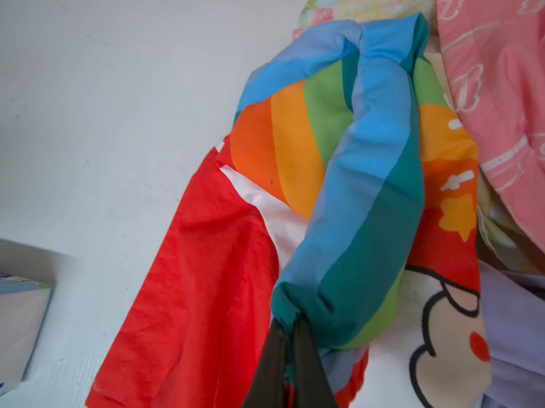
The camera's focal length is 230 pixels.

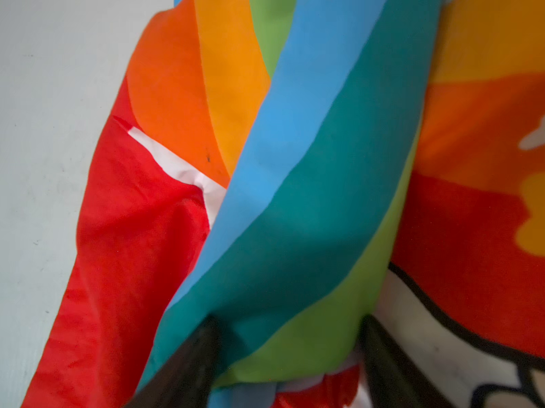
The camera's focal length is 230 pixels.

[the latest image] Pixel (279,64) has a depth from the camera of 79 millimeters.
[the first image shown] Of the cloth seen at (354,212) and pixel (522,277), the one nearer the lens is the cloth seen at (354,212).
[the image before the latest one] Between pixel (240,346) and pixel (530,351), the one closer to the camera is pixel (530,351).
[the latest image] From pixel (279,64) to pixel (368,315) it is 95 millimeters.
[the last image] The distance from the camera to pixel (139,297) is 129 millimeters.
